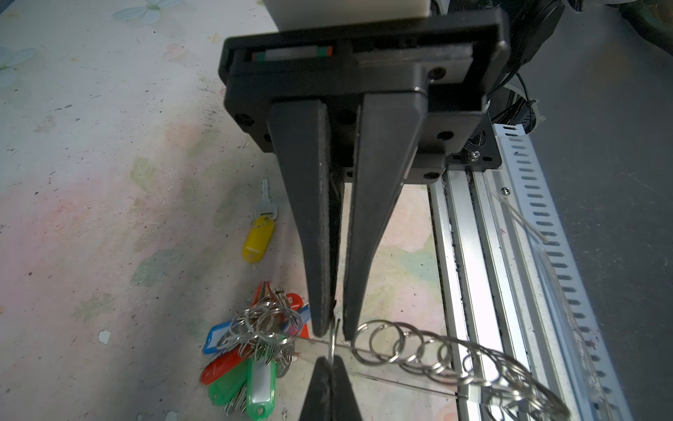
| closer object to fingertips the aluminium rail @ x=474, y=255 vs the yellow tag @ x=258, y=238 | The yellow tag. |
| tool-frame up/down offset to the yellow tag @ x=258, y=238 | 0.028 m down. |
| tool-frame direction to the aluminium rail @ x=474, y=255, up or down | Down. |
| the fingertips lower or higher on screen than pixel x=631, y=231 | Lower. |
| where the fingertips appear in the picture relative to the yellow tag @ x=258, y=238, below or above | Below. |
